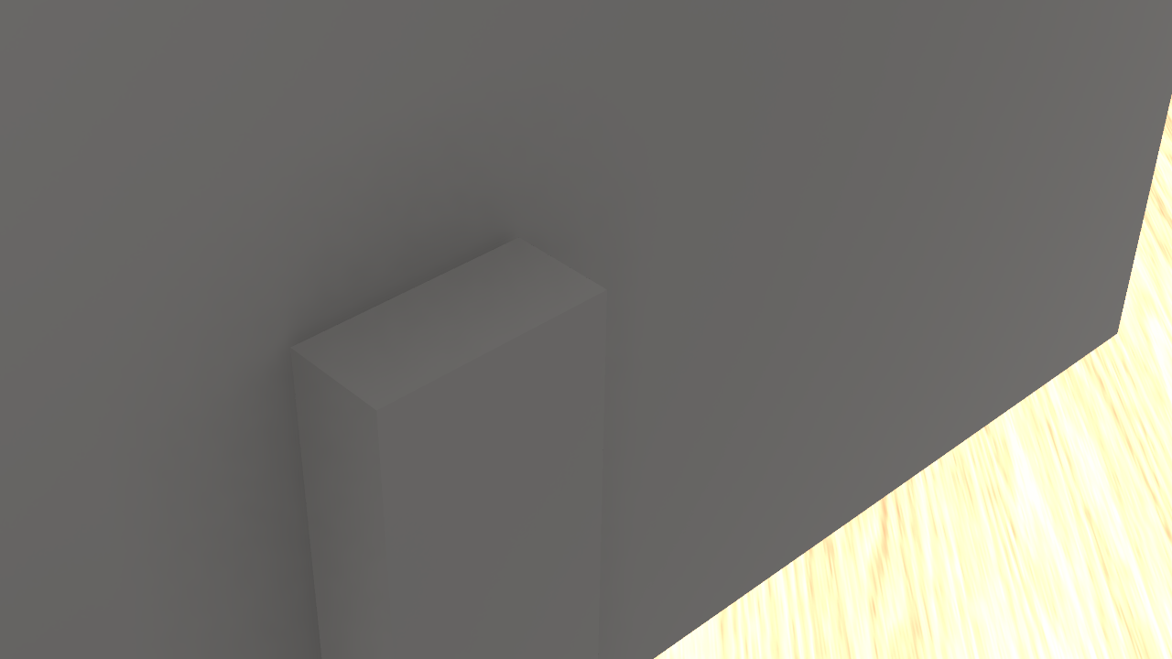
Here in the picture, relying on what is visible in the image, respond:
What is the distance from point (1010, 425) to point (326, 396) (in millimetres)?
497

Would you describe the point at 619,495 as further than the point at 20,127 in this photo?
Yes

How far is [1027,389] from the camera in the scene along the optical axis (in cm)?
56.0

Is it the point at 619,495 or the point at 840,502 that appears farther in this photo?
the point at 840,502

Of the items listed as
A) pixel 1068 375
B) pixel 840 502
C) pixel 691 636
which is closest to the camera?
pixel 840 502

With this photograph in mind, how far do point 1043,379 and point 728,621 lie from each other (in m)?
0.162

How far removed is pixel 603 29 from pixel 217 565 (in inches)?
4.95

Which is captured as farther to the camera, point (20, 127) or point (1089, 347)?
point (1089, 347)

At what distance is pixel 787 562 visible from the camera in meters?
0.497

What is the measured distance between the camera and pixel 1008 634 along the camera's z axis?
0.658m

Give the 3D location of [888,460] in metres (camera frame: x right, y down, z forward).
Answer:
(0.087, 0.038, 0.513)

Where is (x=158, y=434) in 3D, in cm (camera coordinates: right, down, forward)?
(-7.4, 1.8, 31.0)

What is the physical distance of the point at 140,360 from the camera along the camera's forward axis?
0.300 metres

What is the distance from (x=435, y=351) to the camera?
32.1 centimetres

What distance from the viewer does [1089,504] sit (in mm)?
719

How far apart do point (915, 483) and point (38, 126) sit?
1.697 feet

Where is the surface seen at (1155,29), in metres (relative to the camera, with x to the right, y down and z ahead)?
(0.163, -0.086, 0.513)

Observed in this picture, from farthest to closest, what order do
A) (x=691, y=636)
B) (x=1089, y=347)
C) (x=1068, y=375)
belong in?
(x=1068, y=375), (x=691, y=636), (x=1089, y=347)

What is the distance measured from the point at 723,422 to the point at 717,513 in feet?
0.097

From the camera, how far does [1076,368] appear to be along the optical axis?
2.605 feet

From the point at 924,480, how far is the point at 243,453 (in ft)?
1.480

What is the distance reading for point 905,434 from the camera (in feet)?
1.684

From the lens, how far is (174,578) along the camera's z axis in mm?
329
